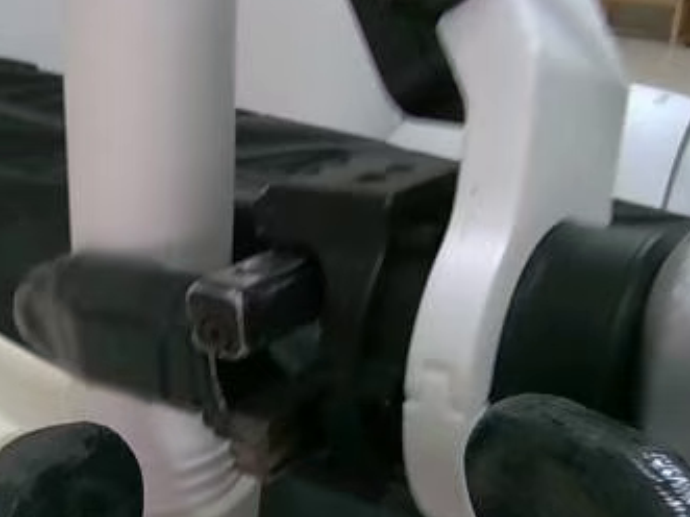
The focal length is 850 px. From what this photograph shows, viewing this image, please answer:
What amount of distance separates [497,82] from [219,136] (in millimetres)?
59

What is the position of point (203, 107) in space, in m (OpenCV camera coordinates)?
(-0.027, -0.029, 0.165)

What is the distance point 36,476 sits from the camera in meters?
0.075

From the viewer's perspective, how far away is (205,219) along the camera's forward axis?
6.65 inches

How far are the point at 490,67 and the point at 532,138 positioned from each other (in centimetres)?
1.3

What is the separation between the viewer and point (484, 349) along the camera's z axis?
12.5 cm

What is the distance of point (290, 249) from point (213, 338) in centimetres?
2.3

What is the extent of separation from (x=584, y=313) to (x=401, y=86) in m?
0.053

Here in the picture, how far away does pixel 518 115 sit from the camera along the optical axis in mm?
132

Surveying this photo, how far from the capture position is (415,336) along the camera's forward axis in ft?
0.424

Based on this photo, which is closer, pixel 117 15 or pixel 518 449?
pixel 518 449

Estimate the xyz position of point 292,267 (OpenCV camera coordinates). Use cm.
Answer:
(-0.8, 0.2, 14.0)

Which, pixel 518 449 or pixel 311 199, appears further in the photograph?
pixel 311 199

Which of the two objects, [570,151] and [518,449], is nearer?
[518,449]

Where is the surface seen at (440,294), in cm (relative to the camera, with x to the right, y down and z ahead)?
(1.4, 0.6, 12.9)

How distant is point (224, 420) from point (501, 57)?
0.072 metres

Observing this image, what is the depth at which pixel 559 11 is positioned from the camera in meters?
0.139

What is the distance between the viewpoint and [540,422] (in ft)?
0.299

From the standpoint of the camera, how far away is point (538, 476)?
3.41 inches

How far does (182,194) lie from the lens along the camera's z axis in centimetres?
16.5

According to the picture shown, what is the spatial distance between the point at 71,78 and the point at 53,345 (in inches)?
2.11
